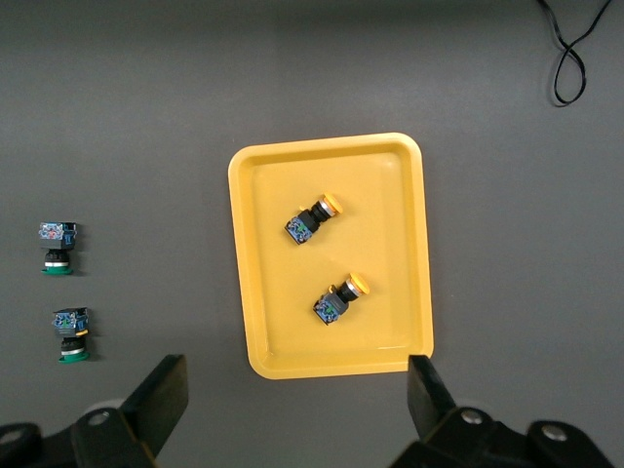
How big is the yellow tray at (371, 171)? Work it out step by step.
Actual span ~ 33.1 cm
Edges: (322, 139), (342, 375)
Span in the image = sqrt((342 - 322)**2 + (375 - 139)**2) = 237 px
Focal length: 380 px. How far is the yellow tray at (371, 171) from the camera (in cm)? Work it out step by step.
Distance from the camera = focal length * actual span / span in the image = 380 * 33.1 / 237 = 53.1 cm
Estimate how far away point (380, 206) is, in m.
0.542
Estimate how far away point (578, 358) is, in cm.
54.8
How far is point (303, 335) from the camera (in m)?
0.567
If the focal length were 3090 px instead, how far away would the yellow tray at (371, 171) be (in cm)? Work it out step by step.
Distance from the camera = focal length * actual span / span in the image = 3090 * 33.1 / 237 = 431.6 cm
